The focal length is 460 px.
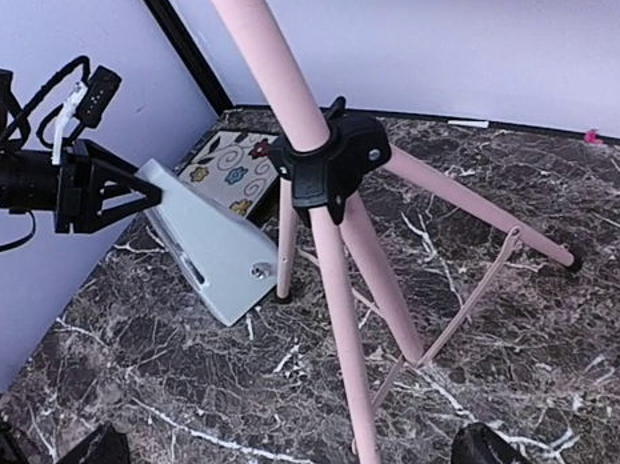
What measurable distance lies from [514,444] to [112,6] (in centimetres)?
85.4

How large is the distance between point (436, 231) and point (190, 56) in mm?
598

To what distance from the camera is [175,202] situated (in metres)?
0.435

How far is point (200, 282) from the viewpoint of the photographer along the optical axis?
1.590 ft

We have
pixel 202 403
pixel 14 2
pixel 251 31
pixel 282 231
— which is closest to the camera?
pixel 251 31

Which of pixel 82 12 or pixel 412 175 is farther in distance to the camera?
pixel 82 12

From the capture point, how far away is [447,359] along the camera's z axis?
0.408 m

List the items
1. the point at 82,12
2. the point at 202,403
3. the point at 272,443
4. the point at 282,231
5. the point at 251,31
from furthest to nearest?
the point at 82,12
the point at 202,403
the point at 272,443
the point at 282,231
the point at 251,31

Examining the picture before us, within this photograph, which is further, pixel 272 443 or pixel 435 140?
pixel 435 140

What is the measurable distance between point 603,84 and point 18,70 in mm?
826

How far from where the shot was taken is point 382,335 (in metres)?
0.452

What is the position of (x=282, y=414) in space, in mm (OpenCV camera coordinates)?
(-27, 183, 435)

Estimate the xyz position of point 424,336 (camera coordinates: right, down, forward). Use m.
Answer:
(0.113, 0.103, 0.432)

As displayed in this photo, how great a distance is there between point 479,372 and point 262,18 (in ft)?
1.166

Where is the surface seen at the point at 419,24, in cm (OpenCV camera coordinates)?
(14.5, -26.9, 54.4)

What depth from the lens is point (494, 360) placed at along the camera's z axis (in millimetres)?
389

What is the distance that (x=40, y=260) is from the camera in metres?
0.677

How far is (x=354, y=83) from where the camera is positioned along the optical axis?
2.267ft

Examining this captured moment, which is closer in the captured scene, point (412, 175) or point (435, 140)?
point (412, 175)

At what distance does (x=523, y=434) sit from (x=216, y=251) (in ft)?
1.142

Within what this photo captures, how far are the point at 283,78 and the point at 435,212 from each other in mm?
381

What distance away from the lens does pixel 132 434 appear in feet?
1.568

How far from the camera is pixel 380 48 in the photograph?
60.8cm
